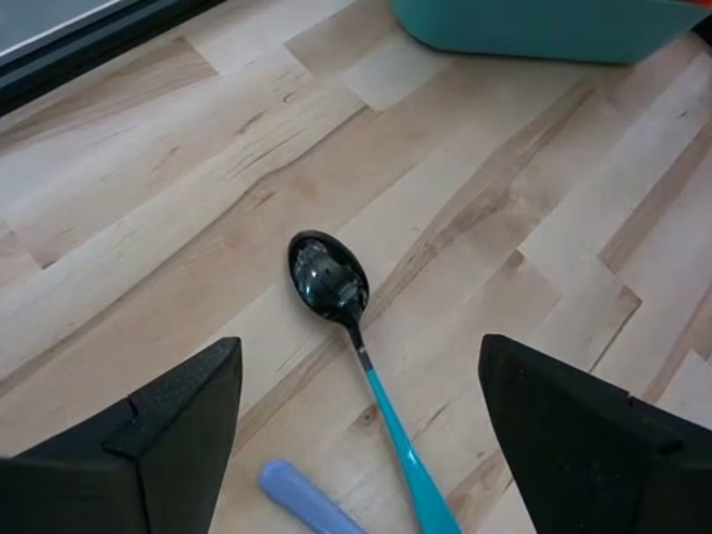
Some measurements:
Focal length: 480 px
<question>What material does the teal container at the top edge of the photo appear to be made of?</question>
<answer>Plastic</answer>
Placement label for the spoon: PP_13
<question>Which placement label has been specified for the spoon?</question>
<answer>PP_13</answer>
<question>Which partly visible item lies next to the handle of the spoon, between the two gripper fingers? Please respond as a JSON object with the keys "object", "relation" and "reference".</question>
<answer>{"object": "periwinkle blue rounded handle", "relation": "next to", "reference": "spoon handle"}</answer>
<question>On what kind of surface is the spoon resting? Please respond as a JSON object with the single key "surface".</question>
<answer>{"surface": "light wooden surface with a plank pattern"}</answer>
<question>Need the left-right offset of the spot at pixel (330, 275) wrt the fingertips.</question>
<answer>The left/right displacement of the spot at pixel (330, 275) relative to the tool tip is 0.4 centimetres to the left.</answer>
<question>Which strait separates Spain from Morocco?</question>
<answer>The Strait of Gibraltar separates Spain from Morocco.</answer>
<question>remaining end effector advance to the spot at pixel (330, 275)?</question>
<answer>The axial distance from the jaws to the spot at pixel (330, 275) is 16.5 centimetres.</answer>
